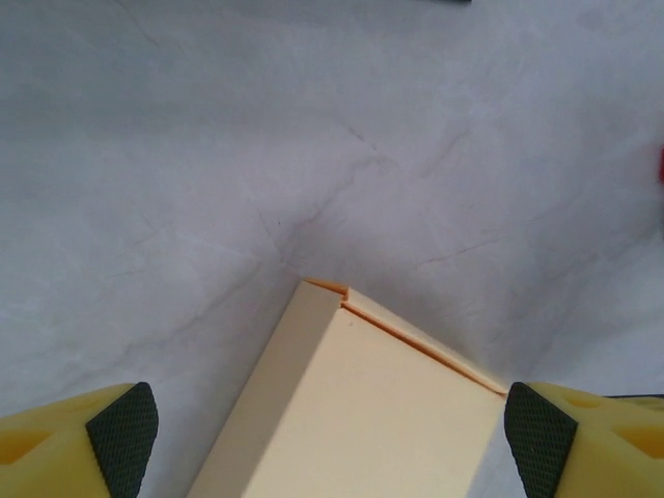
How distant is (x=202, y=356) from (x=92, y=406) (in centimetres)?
9.3

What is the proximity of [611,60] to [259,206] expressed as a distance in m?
0.259

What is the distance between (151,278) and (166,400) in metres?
0.050

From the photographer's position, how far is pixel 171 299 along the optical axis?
0.530 feet

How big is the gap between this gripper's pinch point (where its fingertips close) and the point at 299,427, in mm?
58

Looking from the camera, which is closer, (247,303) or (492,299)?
(247,303)

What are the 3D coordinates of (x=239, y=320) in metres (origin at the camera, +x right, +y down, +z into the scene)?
(-0.037, 0.030, 0.174)

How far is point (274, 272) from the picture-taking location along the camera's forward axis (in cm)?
17.9

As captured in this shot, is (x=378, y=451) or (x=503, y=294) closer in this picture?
(x=378, y=451)

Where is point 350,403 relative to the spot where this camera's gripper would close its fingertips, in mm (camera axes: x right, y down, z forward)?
(8, 21, 58)

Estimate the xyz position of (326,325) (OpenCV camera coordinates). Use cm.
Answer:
(0.0, 2.7, 14.8)

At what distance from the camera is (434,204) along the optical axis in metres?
0.213

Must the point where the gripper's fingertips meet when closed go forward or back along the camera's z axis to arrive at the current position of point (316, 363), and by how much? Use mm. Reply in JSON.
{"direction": "forward", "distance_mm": 52}

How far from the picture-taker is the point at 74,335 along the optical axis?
0.487 ft

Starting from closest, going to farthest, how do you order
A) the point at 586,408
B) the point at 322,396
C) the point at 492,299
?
the point at 586,408
the point at 322,396
the point at 492,299

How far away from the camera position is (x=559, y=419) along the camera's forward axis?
73 millimetres

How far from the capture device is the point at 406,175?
0.205 metres

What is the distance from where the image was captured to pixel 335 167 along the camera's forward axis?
0.617ft

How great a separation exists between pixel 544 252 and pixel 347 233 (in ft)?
0.452

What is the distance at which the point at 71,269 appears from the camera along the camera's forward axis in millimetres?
147

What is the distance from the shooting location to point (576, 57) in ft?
0.828

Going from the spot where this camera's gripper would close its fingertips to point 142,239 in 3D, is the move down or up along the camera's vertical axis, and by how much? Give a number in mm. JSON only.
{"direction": "up", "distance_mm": 39}

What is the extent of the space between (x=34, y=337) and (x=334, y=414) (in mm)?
111

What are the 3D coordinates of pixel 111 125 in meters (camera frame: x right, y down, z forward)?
(-0.079, -0.046, 0.149)

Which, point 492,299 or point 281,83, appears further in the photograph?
point 492,299

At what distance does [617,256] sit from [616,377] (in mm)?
88

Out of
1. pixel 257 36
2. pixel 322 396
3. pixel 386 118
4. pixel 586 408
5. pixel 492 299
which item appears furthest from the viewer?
pixel 492 299
